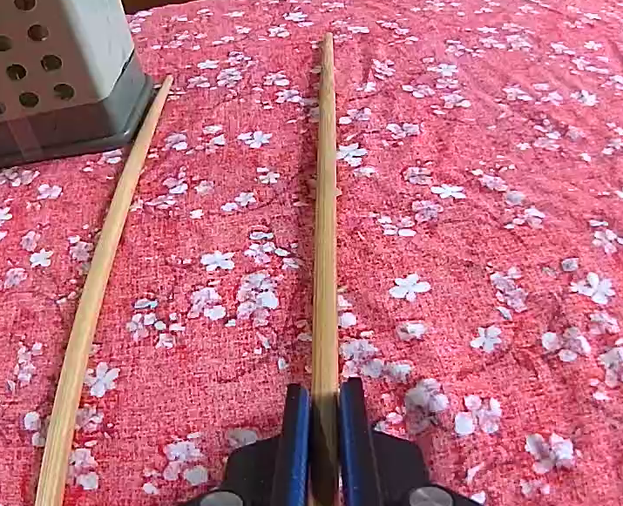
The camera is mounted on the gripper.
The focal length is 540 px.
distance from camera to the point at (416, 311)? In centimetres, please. Around 14.2 centimetres.
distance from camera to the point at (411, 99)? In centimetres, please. Around 21.0 centimetres.
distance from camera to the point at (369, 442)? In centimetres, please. Around 9.3 centimetres.
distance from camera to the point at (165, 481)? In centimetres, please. Around 11.7 centimetres.
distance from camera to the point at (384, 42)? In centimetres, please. Around 24.6 centimetres.
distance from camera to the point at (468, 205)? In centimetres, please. Around 16.6 centimetres.
